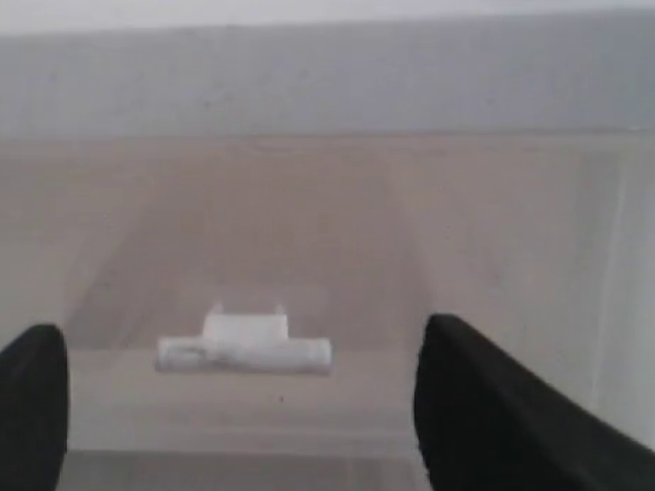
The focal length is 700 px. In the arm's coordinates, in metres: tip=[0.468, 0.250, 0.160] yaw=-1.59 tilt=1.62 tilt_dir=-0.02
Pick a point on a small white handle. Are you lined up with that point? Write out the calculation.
Small white handle: pixel (244, 352)
Where the gripper would land if it went straight down: (244, 369)
Gap right in the picture ~ 0.000 m
Gap up in the picture ~ 0.002 m
Picture right, in the arm's axes = (cos(yaw), sin(yaw)) = (cos(-1.59), sin(-1.59)) = (-0.019, -1.000)
Picture up, in the arm's axes = (-sin(yaw), cos(yaw)) = (1.000, -0.019)
Move = gap right * picture right + gap up * picture up = 0.000 * (-0.019, -1.000) + 0.002 * (1.000, -0.019) = (0.002, 0.000) m
Goal = tip + move = (0.468, 0.250) + (0.002, 0.000) = (0.470, 0.250) m
Length of the move = sqrt(0.002**2 + 0.000**2) = 0.002 m
Lined up (within 0.02 m)? 0.002 < 0.02, so yes
